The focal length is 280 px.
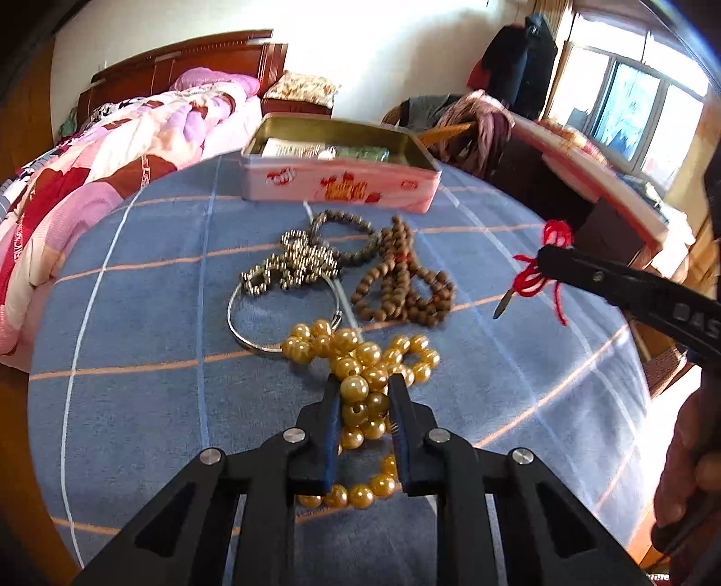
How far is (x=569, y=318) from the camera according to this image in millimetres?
206

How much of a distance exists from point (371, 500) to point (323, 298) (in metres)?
0.12

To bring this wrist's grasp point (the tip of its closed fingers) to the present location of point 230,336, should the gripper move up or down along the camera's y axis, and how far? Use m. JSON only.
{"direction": "up", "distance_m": 0.020}

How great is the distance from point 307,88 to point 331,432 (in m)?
2.19

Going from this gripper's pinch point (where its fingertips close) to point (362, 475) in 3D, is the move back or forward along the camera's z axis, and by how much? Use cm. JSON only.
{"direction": "back", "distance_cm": 2.3}

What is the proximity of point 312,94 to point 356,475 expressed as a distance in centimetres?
216.0

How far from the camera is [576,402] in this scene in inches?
5.83

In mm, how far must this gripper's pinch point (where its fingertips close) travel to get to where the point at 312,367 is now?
29

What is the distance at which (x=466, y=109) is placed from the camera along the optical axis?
34.47 inches

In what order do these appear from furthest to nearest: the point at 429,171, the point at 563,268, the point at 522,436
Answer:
1. the point at 429,171
2. the point at 522,436
3. the point at 563,268

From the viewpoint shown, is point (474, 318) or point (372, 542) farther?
point (474, 318)

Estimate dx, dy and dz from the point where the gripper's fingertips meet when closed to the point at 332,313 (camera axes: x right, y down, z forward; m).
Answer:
(-0.019, -0.033, 0.037)

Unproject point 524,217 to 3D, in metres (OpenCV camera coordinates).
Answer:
(0.222, -0.128, 0.321)

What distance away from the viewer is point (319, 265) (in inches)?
6.94

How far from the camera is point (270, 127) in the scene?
0.975ft

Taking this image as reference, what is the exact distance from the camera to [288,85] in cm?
145.3

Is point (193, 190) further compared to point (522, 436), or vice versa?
point (193, 190)

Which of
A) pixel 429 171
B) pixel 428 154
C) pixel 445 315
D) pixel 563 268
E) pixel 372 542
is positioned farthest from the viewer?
pixel 428 154

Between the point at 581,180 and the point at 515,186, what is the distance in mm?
483

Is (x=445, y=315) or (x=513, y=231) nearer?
(x=445, y=315)

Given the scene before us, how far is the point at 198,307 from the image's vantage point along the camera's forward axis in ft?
0.49

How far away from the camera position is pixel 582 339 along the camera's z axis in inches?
7.49

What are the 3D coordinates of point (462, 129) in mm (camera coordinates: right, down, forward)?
(394, -727, 886)

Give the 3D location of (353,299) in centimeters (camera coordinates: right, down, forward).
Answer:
(-0.6, -0.7, 16.6)

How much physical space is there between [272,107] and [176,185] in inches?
75.51

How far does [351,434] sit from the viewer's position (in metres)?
0.11

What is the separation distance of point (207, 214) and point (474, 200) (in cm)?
31.3
